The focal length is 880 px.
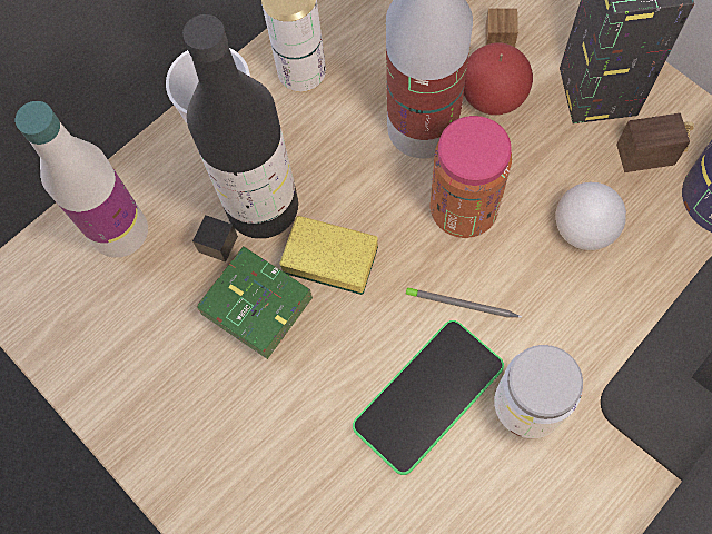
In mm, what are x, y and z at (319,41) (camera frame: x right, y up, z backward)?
(-37, 231, -901)

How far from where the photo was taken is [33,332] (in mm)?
877

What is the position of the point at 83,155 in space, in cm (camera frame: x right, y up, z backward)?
(-23.4, 9.6, -75.4)

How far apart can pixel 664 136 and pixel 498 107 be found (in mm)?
165

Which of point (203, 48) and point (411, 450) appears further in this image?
point (411, 450)

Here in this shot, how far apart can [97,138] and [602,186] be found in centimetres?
93.8

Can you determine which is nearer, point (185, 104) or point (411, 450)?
point (411, 450)

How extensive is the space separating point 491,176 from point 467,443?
250 millimetres

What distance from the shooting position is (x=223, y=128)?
710 mm

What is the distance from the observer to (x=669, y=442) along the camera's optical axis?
804 millimetres

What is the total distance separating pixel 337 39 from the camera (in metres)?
0.98

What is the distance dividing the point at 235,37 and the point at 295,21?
2.526ft

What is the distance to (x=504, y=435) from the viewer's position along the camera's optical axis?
0.82m

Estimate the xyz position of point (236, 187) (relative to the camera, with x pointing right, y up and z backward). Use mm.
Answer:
(-107, 71, -790)

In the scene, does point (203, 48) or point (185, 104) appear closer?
point (203, 48)

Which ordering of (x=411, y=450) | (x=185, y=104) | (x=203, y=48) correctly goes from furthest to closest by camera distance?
(x=185, y=104) → (x=411, y=450) → (x=203, y=48)

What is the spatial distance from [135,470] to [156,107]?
2.860 feet

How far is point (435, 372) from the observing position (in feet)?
2.75

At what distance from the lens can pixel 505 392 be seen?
75.5cm

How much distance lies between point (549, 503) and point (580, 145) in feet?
1.22

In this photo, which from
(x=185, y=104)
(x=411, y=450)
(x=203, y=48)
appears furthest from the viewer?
(x=185, y=104)

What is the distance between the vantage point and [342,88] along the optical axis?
96.1cm

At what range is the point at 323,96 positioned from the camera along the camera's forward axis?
3.146 ft
